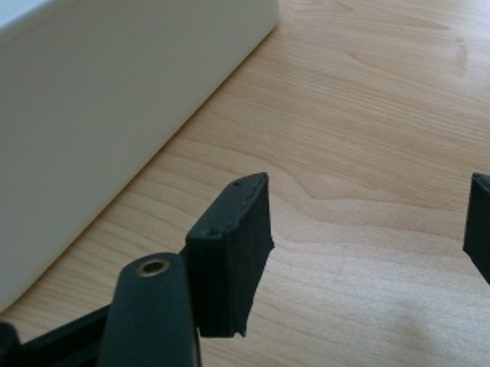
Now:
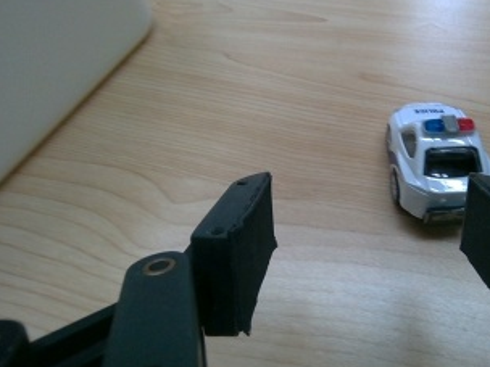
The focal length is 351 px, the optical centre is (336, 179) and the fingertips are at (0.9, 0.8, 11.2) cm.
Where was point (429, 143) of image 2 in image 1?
out of view
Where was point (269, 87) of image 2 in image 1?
[398, 92]
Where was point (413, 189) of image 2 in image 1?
out of view
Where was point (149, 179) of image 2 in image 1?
[287, 171]
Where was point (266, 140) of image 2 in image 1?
[400, 145]
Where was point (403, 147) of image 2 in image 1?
out of view
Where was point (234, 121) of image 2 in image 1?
[366, 123]
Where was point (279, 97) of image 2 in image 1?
[409, 103]
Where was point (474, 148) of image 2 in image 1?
out of view
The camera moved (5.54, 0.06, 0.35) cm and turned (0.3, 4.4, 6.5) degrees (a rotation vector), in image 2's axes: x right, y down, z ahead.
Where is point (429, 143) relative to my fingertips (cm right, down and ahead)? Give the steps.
Match in image 1: out of view, so can't triangulate
Depth: about 14.2 cm
Right of the camera = (x - centre x) * depth / focal length = (429 - 336) * 14.2 / 351 = 3.8 cm
Down from the camera = (y - centre y) * depth / focal length = (143 - 179) * 14.2 / 351 = -1.5 cm
From the fingertips = (right, down, depth) - fingertips = (3.8, -1.5, 14.2) - (0.9, 0.8, 11.2) = (2.9, -2.3, 3.0) cm
Would the fingertips close on that exact spot? no
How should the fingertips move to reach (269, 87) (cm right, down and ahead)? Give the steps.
Match in image 1: (398, 92)
Lens distortion: small
With the camera's turn undone = (398, 92) rotated by (-0.3, -4.4, -6.5) degrees = (361, 90)
Parallax in x = 361 - 269 = 92 px
Pixels from centre = 361 - 336 = 25 px
Depth = (focal length * move right - pixels from centre * move ahead) / parallax = (351 * 5.54 - 25 * 0.35) / 92 = (1944.54 - 8.75) / 92 = 1935.79 / 92 = 21.0 cm
Right of the camera = (x - centre x) * depth / focal length = (269 - 336) * 21.0 / 351 = -4.0 cm
Down from the camera = (y - centre y) * depth / focal length = (87 - 179) * 21.0 / 351 = -5.5 cm
From the fingertips = (right, down, depth) - fingertips = (-4.0, -5.5, 21.0) - (0.9, 0.8, 11.2) = (-4.9, -6.3, 9.8) cm
Would the fingertips close on that exact spot? no
